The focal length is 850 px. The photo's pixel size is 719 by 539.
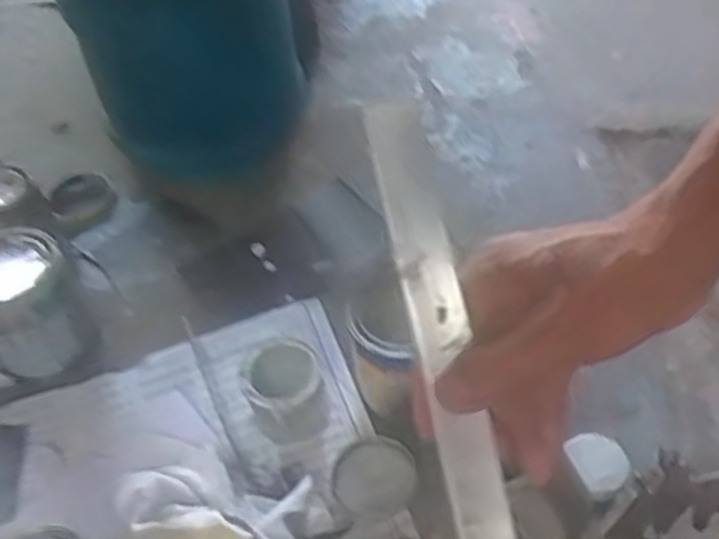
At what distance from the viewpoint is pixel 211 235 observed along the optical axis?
1012mm

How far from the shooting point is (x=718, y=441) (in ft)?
2.646

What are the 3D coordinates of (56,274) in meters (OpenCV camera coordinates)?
(-0.292, 0.005, 0.808)

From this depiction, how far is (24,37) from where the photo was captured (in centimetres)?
128.8

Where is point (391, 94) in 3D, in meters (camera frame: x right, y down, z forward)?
(0.042, -0.232, 1.134)

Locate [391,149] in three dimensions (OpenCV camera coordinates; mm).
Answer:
(39, -149, 1064)

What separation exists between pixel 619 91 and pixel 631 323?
84.6 cm

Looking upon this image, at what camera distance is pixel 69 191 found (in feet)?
3.426

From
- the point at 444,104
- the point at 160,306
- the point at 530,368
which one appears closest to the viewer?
the point at 530,368

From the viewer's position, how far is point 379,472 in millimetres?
782

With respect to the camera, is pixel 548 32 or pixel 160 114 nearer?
pixel 160 114

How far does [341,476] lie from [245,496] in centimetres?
9.3

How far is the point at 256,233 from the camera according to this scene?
102.1cm

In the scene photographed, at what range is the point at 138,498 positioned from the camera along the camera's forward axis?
739 millimetres

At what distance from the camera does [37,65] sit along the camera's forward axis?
1236mm

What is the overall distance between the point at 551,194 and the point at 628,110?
0.198 m

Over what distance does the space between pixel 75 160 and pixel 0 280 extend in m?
0.353

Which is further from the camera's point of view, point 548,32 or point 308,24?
point 548,32

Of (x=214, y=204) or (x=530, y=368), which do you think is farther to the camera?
(x=214, y=204)

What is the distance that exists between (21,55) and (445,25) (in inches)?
24.86

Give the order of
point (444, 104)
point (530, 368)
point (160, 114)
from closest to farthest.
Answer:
point (530, 368)
point (160, 114)
point (444, 104)

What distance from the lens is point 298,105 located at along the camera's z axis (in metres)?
1.097

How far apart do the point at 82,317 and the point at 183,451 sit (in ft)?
0.573
